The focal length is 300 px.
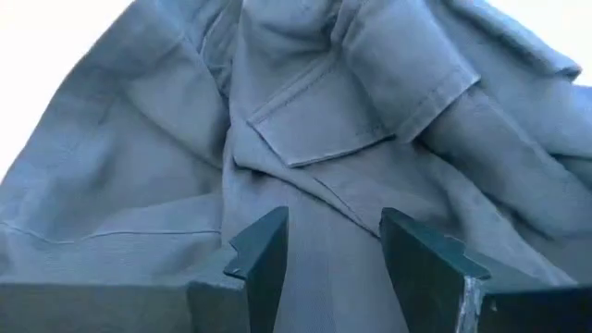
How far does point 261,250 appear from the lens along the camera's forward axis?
2.79 inches

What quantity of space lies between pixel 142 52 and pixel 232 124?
5.6cm

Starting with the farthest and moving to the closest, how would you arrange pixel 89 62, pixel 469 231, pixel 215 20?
pixel 215 20 > pixel 89 62 > pixel 469 231

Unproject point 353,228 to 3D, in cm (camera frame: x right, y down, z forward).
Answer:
(2.5, 2.7, 13.7)

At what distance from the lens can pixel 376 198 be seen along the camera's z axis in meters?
0.139

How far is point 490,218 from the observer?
0.120 metres

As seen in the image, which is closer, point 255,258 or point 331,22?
point 255,258

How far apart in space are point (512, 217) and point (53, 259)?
0.682 feet

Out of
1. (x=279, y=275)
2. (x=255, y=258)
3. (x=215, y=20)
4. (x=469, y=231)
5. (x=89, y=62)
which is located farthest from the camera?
(x=215, y=20)

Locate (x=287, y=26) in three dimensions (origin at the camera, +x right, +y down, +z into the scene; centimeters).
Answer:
(-0.6, -7.1, 14.7)

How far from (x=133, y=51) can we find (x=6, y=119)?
0.104 meters

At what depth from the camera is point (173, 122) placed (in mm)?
159

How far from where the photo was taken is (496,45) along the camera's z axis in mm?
134

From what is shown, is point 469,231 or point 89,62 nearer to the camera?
point 469,231

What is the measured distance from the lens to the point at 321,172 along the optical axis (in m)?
0.148

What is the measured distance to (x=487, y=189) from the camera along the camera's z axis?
129 mm

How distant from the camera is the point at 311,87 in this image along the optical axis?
156 millimetres

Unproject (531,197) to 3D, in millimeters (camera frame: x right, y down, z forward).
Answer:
(96, 11, 123)

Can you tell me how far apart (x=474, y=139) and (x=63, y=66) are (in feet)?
0.817

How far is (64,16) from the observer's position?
0.698 feet

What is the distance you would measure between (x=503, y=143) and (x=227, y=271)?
121mm

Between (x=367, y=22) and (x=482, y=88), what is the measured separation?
0.057 meters

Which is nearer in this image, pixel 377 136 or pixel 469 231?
pixel 469 231
